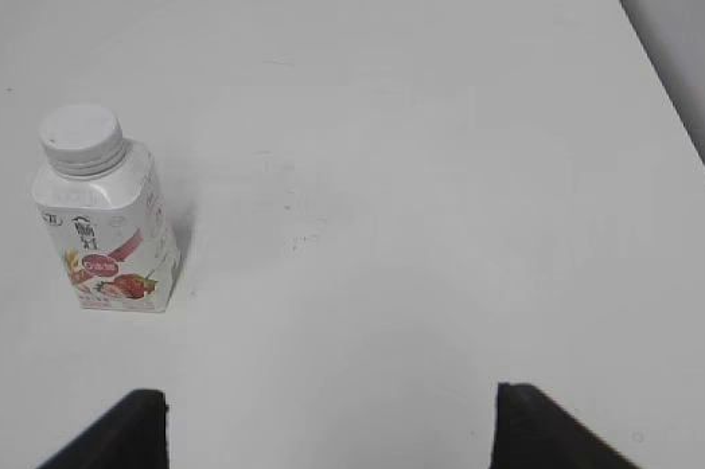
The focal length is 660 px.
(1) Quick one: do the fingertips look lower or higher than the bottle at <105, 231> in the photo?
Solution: The fingertips are lower in the photo.
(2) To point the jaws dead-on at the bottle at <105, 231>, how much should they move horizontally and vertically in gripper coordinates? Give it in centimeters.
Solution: Go 11.9cm left and 4.2cm down.
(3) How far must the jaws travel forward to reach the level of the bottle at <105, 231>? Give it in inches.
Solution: Around 9.6in forward.
